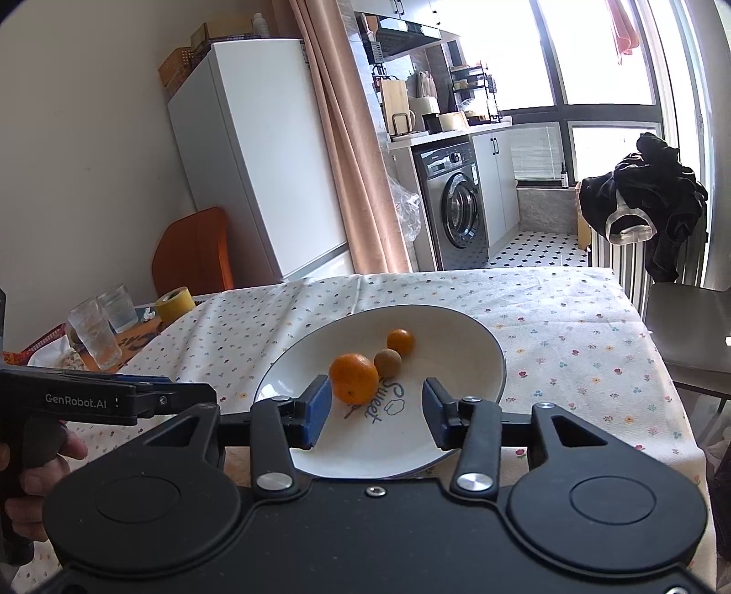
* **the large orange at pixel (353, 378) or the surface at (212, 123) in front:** large orange at pixel (353, 378)
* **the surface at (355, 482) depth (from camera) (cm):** 5.8
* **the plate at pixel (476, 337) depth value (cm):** 28.6
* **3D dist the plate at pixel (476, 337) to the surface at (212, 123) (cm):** 114.4
